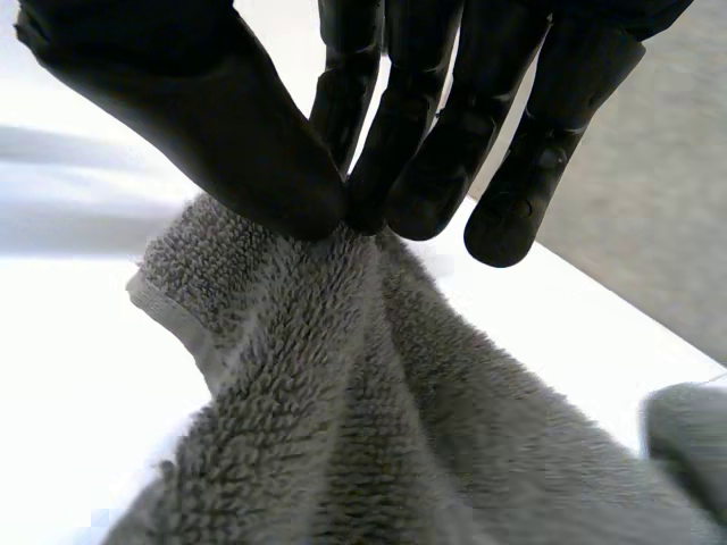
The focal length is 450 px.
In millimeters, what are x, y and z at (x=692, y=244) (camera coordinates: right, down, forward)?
(428, -31, 569)

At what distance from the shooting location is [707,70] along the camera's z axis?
1.808 feet

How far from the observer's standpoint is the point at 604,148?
2.123ft

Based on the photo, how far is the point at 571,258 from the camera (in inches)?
27.09

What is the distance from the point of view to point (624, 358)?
0.510 m

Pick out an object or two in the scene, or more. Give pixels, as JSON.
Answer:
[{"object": "grey towel", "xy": [342, 432]}]

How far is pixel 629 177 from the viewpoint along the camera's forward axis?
623 millimetres

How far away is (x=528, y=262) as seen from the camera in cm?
65.6

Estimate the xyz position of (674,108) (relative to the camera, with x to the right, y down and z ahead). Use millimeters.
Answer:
(411, -210, 578)

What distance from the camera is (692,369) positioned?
52.2cm

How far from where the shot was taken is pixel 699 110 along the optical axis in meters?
0.558

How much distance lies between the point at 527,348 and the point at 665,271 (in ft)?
0.853

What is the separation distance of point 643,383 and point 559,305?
13.1cm

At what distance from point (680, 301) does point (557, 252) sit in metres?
0.180

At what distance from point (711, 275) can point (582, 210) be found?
0.186 meters
